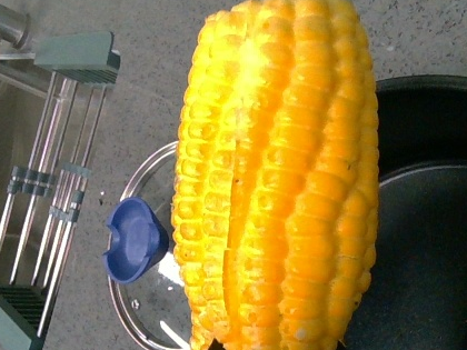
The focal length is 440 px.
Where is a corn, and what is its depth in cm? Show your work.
Position in the image: (275, 201)
Edge pixels: (175, 240), (374, 240)
Apparent size = 374 - 175 = 199 px
Real size ≈ 3.9 cm
Distance from the camera = focal length · real size / apparent size = 440 · 3.9 / 199 = 8.6 cm
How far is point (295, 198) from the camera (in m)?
0.079
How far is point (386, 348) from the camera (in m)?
0.230
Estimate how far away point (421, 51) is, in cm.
23.8
